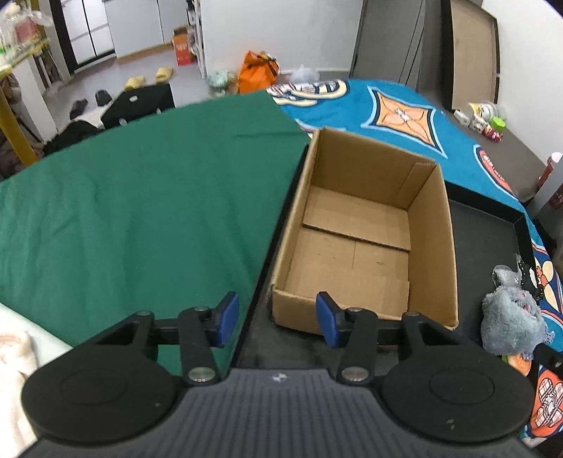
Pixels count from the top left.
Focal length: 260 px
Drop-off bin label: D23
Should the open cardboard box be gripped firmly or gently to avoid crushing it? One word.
Gently

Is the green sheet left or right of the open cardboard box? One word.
Left

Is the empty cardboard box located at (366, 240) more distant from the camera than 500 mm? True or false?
False.

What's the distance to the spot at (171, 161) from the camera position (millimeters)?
362 mm from the camera.

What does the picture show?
A black gripper is in front of an open, empty cardboard box on a dark surface, with a green sheet on the left and blue patterned fabric behind and to the right.

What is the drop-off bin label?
Bin D23

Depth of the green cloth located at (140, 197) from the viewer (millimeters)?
327 mm from the camera.

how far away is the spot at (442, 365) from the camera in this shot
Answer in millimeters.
Close to 55 mm.

